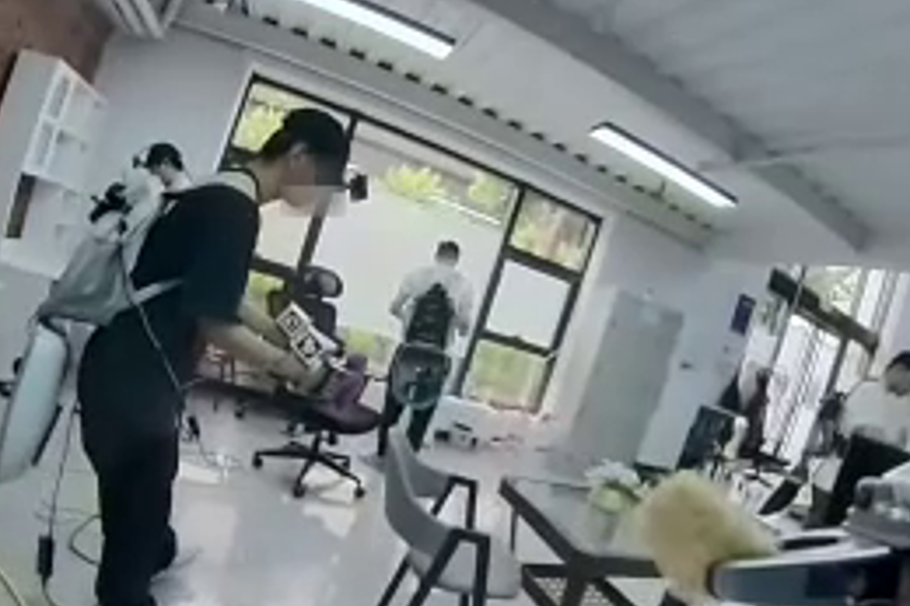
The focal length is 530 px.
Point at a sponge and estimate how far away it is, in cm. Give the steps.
Pixel: (691, 527)
Endpoints: (656, 560), (733, 506)
Size in pixels = √((733 - 656)² + (560 - 506)²) = 94 px
Real size ≈ 5.7 cm
Distance = focal length × real size / size in pixels = 530 × 5.7 / 94 = 32.1 cm
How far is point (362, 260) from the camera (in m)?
4.173
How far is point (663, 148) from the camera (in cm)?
377.7
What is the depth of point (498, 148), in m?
4.257
